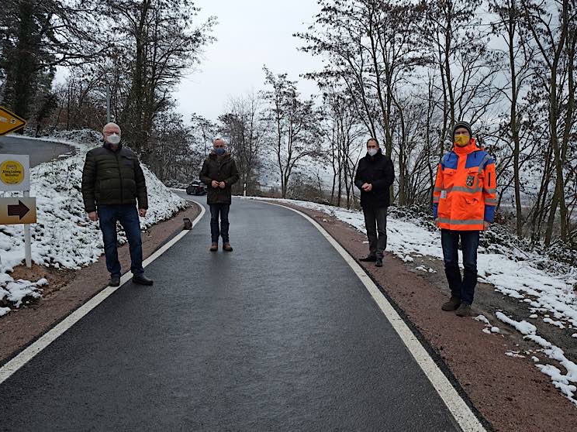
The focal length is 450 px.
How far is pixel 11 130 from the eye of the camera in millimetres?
6166

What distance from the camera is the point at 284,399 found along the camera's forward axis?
2994 millimetres

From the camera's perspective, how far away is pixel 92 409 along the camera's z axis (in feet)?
9.37

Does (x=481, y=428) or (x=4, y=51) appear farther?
(x=4, y=51)

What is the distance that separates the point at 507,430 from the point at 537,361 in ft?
4.26

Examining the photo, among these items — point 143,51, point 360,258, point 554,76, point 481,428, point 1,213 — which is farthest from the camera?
point 143,51

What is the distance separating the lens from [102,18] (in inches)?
793

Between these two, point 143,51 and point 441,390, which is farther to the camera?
point 143,51

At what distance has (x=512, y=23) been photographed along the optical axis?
48.7ft

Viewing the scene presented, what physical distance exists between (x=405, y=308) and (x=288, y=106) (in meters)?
40.1

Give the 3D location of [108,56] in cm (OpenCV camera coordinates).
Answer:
(-848, -754, 2115)

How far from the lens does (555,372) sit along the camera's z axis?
11.4ft

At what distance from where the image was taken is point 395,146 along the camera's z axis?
26368 mm

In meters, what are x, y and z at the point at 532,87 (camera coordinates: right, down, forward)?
(8.84, -4.68, 16.16)

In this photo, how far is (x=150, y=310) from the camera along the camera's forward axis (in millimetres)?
4853

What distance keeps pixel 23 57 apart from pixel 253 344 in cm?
2812

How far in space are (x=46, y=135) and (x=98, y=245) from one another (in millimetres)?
32076

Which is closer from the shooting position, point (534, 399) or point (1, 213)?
point (534, 399)

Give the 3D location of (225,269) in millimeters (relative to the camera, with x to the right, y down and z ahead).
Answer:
(-960, 820, 6817)

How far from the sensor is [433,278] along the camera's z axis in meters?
6.53

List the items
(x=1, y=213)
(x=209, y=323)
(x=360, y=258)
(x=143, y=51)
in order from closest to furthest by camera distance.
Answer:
(x=209, y=323)
(x=1, y=213)
(x=360, y=258)
(x=143, y=51)

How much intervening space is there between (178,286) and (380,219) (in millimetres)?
3453

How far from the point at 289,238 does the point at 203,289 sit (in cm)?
444
